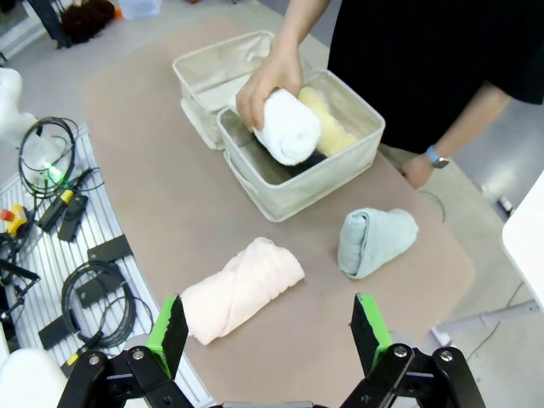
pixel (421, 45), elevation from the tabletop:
0.253 m.
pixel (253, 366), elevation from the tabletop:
0.000 m.
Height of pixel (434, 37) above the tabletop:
0.285 m.
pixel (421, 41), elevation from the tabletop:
0.262 m.
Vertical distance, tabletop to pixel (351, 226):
0.188 m.
